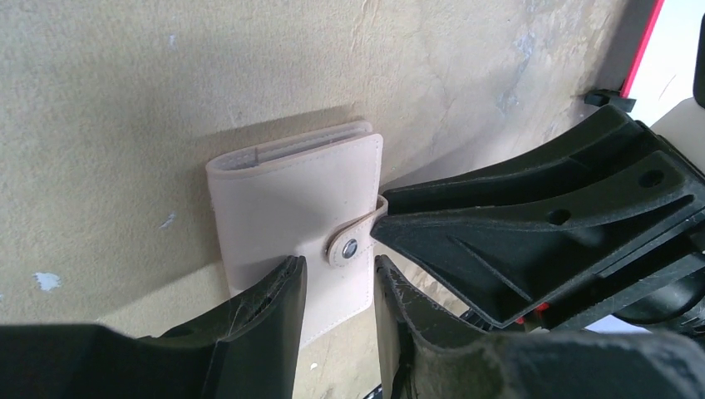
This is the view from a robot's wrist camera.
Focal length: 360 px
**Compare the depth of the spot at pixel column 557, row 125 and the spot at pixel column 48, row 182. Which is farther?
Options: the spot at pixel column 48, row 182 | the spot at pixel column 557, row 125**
the spot at pixel column 557, row 125

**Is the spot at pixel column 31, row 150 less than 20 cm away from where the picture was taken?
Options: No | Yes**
Yes

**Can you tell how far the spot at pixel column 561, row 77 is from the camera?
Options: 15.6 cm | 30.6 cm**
30.6 cm

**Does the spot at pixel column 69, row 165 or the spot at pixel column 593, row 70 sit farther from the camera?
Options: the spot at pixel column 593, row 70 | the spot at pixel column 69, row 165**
the spot at pixel column 593, row 70

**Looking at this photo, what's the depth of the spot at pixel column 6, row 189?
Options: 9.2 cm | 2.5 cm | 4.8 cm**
9.2 cm

